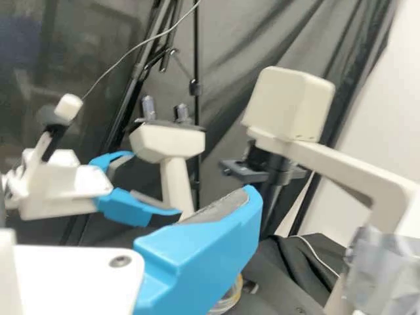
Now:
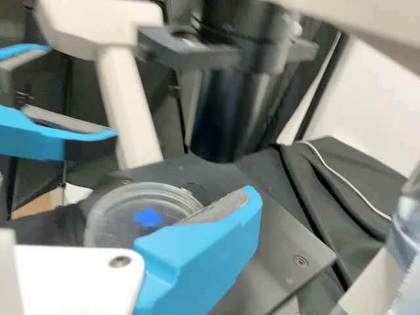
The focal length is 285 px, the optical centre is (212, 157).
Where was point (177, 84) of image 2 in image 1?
[198, 180]
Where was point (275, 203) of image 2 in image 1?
[281, 272]
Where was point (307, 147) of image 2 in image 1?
[301, 241]
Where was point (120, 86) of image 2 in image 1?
[177, 182]
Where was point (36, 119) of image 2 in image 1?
[137, 199]
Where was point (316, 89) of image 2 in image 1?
[307, 192]
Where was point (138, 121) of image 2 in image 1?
[186, 206]
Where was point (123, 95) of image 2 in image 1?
[178, 188]
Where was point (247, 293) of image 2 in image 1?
out of view
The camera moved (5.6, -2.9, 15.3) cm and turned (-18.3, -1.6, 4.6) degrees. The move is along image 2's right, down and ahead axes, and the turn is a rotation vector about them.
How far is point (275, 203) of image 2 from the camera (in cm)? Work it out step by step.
Same point in image 1: (281, 272)
Lens distortion: small
Without the rotation = (281, 272) rotated by (18.3, 1.6, -4.6) degrees = (289, 170)
Parallax in y = 170 - 203 = -33 px
Pixels from centre = 170 - 157 = 13 px
Depth = (focal length × move down - pixels from centre × move ahead) / parallax = (285 × (-2.9) - 13 × 15.3) / (-33) = (-826.5 - 198.9) / (-33) = -1025.4 / (-33) = 31.1 cm
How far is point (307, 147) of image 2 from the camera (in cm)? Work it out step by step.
Same point in image 1: (301, 241)
Lens distortion: small
Without the rotation = (301, 241) rotated by (18.3, 1.6, -4.6) degrees = (309, 141)
Parallax in y = 141 - 147 = -6 px, too small to triangulate
Depth by eye ≈ 80.8 cm
